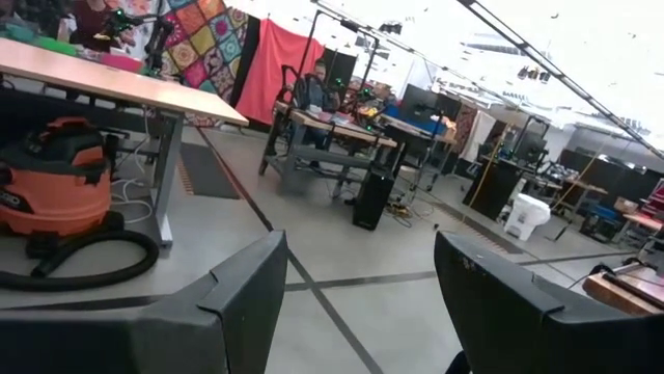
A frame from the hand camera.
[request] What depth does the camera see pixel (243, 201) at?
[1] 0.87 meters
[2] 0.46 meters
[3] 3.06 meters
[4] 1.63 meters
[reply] 3
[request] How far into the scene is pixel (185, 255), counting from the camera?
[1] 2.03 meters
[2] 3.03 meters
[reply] 1
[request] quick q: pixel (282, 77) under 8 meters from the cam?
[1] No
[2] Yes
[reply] 2
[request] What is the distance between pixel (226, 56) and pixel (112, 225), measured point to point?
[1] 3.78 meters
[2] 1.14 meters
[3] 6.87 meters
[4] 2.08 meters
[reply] 1
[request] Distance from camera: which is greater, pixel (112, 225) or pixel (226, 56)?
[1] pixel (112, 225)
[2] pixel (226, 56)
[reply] 2
